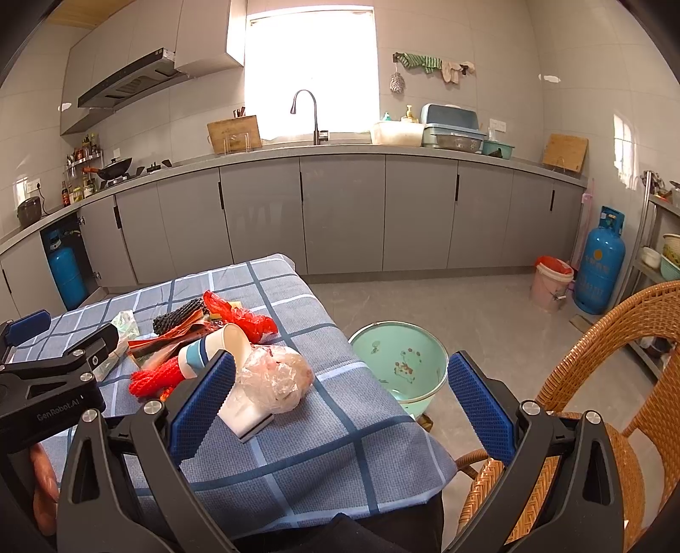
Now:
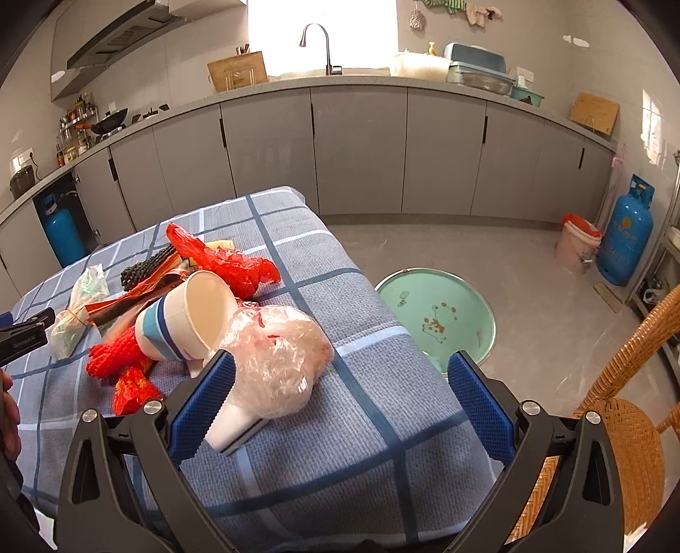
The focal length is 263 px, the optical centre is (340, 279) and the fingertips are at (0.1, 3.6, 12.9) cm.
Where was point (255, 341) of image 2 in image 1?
[268, 363]
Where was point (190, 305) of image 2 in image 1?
[225, 344]
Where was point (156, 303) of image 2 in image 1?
[197, 343]
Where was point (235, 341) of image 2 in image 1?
[257, 363]
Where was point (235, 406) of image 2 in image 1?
[252, 404]
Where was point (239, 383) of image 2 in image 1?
[256, 388]
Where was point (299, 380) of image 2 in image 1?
[293, 385]
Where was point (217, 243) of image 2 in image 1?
[231, 303]
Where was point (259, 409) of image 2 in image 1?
[268, 405]
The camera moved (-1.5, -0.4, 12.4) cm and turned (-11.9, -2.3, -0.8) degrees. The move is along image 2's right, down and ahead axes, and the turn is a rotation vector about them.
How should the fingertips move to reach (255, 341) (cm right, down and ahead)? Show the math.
Match in image 1: (268, 363)
Lens distortion: too large to triangulate
Depth ≈ 14.3 cm
Right of the camera ≈ -4.9 cm
Down from the camera ≈ 3.5 cm
Offset = (right, down, depth) - fingertips = (-4.9, 3.5, 14.3) - (0.1, 3.6, 12.9) = (-5.0, -0.1, 1.4) cm
Is that point where the fingertips would close? maybe
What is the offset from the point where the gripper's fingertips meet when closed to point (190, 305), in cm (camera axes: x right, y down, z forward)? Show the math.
Match in image 1: (225, 344)
Lens distortion: significant, but it mostly cancels in the depth
Without the rotation = (225, 344) rotated by (11.9, 2.3, 0.8) degrees = (240, 286)
Parallax in x = 240 - 190 = 50 px
Pixels from centre = 240 - 340 = -100 px
Depth = (focal length * move right - pixels from centre * move ahead) / parallax = (263 * (-1.5) - (-100) * 12.4) / 50 = (-394.5 - (-1240)) / 50 = 845.5 / 50 = 16.9 cm
Right of the camera ≈ -11.0 cm
Down from the camera ≈ 1.9 cm
Offset = (right, down, depth) - fingertips = (-11.0, 1.9, 16.9) - (0.1, 3.6, 12.9) = (-11.1, -1.7, 4.0) cm
Is that point where the fingertips would close? no
